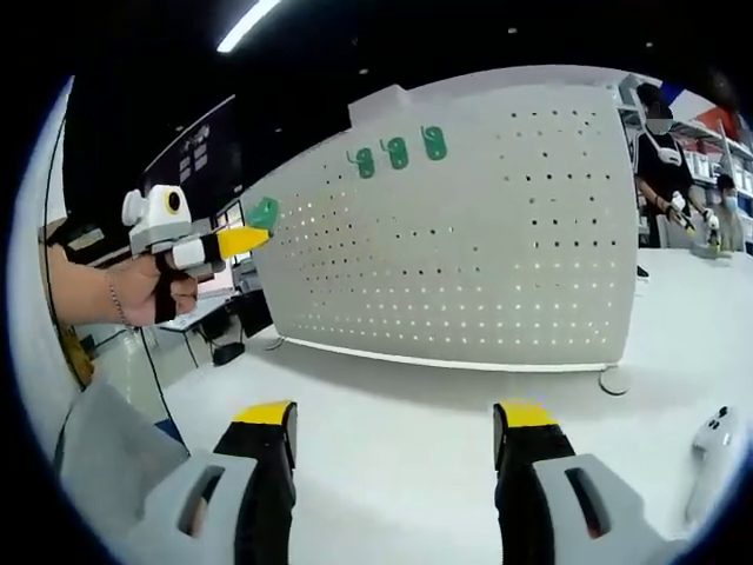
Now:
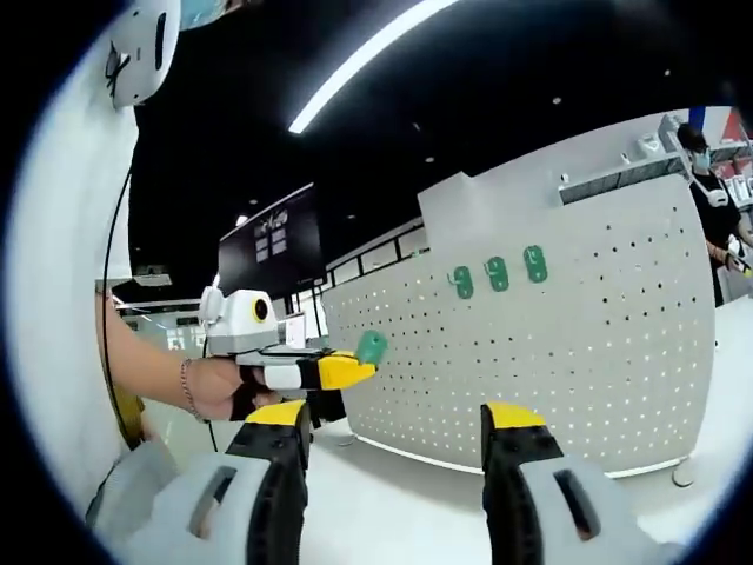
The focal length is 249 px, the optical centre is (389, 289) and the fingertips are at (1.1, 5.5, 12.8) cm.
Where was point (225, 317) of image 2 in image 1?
[143, 215]
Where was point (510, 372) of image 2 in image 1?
[414, 247]
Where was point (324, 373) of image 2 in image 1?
[222, 243]
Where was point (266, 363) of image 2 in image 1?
[174, 244]
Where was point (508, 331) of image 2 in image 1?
[411, 207]
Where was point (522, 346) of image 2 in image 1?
[424, 221]
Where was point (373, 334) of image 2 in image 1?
[266, 202]
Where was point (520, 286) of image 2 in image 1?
[420, 164]
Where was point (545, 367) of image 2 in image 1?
[448, 242]
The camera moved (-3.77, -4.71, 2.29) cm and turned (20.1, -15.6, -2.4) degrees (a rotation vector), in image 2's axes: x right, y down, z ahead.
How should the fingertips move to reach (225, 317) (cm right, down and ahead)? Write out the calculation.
Match in image 1: (143, 215)
Lens distortion: too large to triangulate
Depth: about 20.8 cm
Right of the camera: about -16.4 cm
Down from the camera: about 2.8 cm
Offset = (right, down, depth) - fingertips = (-16.4, 2.8, 20.8) - (1.1, 5.5, 12.8) = (-17.5, -2.7, 8.0) cm
Would the fingertips close on that exact spot? no
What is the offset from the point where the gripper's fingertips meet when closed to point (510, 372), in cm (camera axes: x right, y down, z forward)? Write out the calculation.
Match in image 1: (414, 247)
Lens distortion: too large to triangulate
Depth: about 28.6 cm
Right of the camera: about 15.7 cm
Down from the camera: about 10.9 cm
Offset = (right, down, depth) - fingertips = (15.7, 10.9, 28.6) - (1.1, 5.5, 12.8) = (14.6, 5.4, 15.8) cm
Would the fingertips close on that exact spot? no
